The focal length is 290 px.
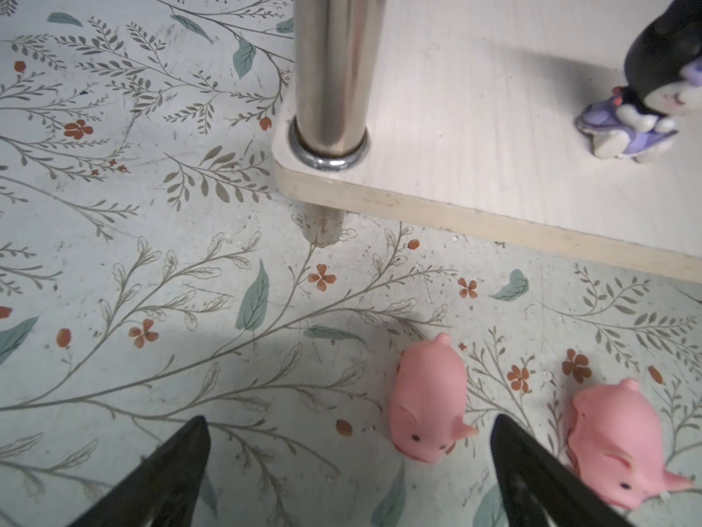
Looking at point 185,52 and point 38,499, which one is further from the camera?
point 185,52

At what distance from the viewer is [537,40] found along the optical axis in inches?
6.16

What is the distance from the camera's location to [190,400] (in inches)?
5.14

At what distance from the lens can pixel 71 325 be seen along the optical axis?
0.443ft

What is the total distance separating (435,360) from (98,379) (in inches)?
5.78

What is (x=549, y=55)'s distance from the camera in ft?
0.501

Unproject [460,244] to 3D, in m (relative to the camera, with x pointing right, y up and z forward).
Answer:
(0.066, 0.011, 0.180)

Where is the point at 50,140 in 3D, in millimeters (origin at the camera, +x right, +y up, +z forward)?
(-172, 66, 169)

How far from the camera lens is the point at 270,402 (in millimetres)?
134

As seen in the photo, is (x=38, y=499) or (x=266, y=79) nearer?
(x=38, y=499)

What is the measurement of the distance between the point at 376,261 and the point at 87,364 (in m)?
0.143

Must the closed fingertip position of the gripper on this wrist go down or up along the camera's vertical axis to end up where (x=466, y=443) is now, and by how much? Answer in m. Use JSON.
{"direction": "down", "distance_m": 0.028}

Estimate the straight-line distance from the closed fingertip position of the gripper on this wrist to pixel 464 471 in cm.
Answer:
7.6

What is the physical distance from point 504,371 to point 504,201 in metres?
0.088

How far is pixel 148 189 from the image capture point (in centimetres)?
16.6

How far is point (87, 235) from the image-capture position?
151 millimetres

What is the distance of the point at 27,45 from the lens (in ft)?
0.631

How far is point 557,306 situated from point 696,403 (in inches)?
3.30

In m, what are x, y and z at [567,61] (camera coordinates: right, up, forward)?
(0.112, 0.098, 0.153)

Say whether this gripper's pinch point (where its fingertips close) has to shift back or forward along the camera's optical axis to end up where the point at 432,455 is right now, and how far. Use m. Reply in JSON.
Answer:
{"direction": "forward", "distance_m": 0.025}

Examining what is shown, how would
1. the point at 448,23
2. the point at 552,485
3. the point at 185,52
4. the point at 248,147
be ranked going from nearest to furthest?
the point at 552,485 < the point at 448,23 < the point at 248,147 < the point at 185,52

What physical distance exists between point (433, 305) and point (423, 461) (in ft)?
0.229

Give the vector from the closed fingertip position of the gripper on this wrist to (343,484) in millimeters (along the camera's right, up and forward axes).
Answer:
(-2, -37, 32)

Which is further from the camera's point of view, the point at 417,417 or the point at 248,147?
the point at 248,147

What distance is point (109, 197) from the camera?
0.161 meters

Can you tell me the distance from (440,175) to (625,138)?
78 mm

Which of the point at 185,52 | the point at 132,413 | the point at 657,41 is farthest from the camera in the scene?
the point at 185,52
